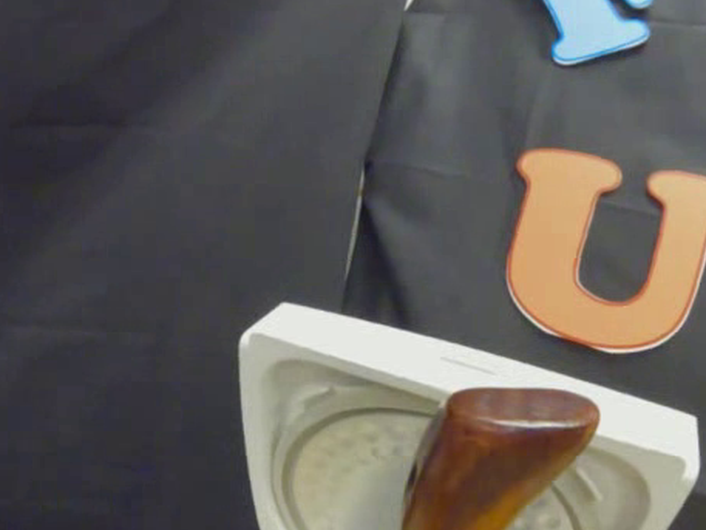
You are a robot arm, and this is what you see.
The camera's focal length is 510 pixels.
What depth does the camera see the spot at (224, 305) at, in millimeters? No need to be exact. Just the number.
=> 730
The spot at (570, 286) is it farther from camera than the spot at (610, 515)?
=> yes
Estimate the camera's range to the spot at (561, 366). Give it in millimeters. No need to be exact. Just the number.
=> 650
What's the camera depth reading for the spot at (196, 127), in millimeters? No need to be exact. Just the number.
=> 743
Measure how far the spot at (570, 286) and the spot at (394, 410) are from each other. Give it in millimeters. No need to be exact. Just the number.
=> 523
